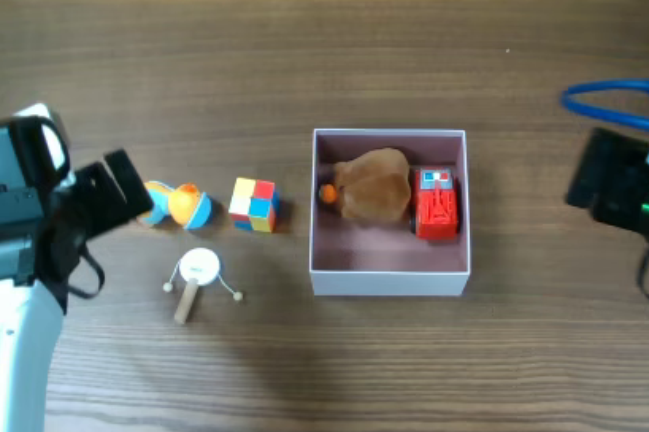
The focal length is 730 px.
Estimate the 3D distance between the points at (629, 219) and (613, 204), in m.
0.019
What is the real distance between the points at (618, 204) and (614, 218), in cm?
1.2
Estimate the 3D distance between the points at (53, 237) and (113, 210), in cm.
16.3
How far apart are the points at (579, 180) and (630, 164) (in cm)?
4.3
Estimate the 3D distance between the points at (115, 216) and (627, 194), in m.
0.463
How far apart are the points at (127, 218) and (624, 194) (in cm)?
44.9
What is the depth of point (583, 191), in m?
0.604
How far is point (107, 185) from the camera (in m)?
0.682
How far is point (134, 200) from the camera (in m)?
0.710
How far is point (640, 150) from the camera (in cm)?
55.9
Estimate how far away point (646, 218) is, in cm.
53.9
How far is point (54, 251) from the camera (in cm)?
52.8
